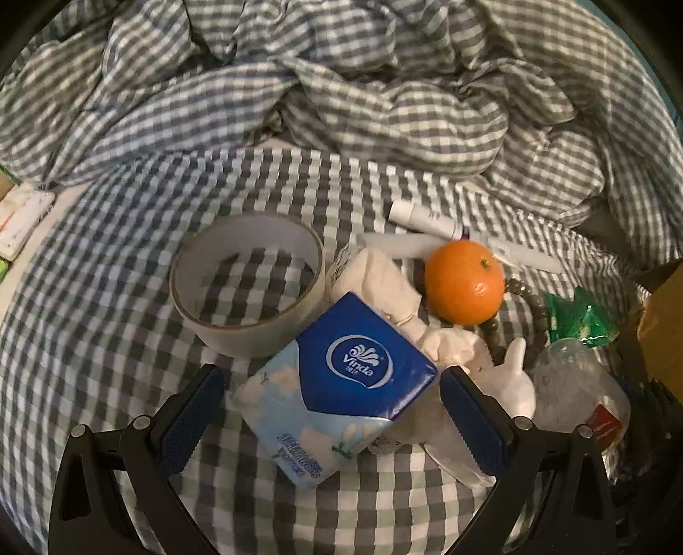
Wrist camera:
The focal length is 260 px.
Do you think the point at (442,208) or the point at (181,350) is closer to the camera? point at (181,350)
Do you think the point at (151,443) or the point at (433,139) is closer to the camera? point at (151,443)
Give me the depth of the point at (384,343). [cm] 9.8
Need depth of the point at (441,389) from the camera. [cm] 10.2
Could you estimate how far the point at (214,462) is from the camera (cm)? 9.2
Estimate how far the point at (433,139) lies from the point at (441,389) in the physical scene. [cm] 23.0
